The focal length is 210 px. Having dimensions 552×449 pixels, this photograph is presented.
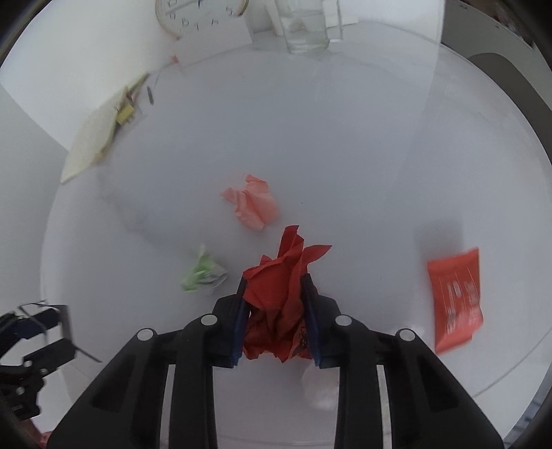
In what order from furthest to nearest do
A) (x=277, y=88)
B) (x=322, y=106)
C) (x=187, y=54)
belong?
1. (x=187, y=54)
2. (x=277, y=88)
3. (x=322, y=106)

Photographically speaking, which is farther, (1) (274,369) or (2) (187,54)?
(2) (187,54)

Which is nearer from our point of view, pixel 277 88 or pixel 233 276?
pixel 233 276

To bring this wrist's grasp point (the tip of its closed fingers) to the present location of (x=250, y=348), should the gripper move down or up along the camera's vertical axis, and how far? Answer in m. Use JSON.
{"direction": "down", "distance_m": 0.026}

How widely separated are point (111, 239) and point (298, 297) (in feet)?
0.88

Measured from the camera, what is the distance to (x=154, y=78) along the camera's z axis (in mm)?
428

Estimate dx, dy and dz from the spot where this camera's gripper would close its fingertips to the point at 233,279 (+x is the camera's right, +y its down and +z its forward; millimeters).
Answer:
(-36, 7, 43)

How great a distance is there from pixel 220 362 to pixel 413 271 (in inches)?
5.95

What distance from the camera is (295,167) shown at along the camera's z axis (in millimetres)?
199

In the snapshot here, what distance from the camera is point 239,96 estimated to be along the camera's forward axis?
0.877ft

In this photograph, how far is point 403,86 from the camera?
0.21m

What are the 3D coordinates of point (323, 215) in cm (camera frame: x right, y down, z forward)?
(4.1, -1.0, 17.5)

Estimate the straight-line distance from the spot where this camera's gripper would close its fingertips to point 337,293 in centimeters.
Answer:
5.2

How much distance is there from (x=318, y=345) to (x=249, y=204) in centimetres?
12.3

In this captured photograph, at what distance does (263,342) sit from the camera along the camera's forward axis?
9.8 centimetres

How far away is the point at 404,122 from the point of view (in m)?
0.19

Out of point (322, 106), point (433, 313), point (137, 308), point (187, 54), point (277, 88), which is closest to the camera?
point (433, 313)

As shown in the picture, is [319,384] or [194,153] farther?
[194,153]

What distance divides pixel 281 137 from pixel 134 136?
0.30 meters

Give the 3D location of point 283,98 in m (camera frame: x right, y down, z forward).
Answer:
(0.011, -0.170, 0.244)

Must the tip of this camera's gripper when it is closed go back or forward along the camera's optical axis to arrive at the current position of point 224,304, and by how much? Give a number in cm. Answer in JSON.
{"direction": "back", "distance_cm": 3.8}

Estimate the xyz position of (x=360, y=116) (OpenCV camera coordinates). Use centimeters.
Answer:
(9.8, -12.8, 20.7)

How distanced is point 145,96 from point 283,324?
573 mm

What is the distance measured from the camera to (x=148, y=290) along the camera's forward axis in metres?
0.19

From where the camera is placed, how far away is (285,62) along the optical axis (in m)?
0.29

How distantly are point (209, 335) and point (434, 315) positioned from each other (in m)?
0.16

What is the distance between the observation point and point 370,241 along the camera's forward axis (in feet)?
0.52
